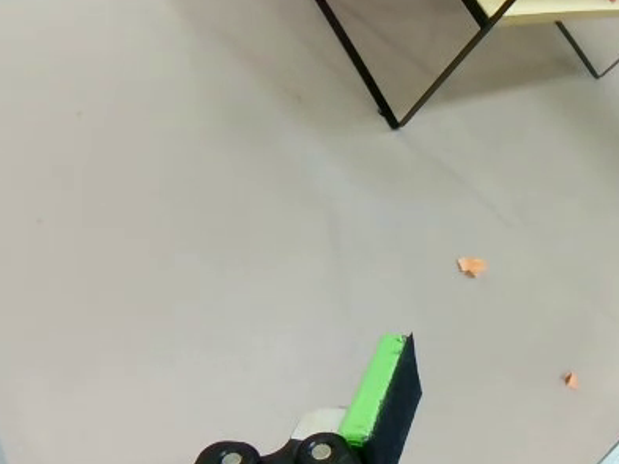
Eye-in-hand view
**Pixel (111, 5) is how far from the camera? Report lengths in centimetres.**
roughly 50.8 centimetres

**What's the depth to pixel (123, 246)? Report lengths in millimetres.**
roughly 409 millimetres

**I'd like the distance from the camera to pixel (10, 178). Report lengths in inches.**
roughly 15.2 inches

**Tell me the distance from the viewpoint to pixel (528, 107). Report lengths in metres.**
roughly 0.742 metres

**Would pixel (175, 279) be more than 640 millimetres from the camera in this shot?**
no

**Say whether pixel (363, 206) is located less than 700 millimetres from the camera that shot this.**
yes

